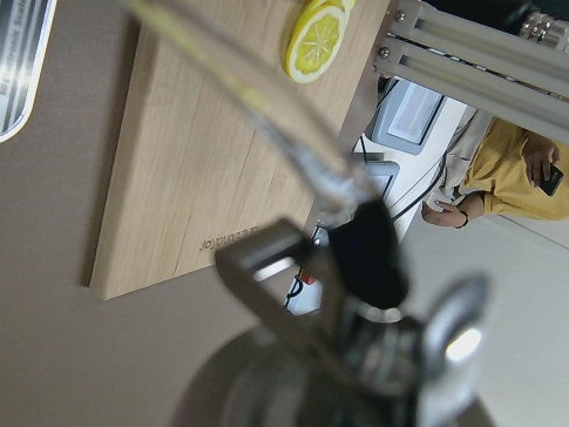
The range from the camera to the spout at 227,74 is 32.7cm.
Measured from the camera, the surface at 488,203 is 208.7cm away.
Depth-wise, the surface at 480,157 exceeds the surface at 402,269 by 165.7cm.
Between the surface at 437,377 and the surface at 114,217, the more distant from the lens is the surface at 114,217.
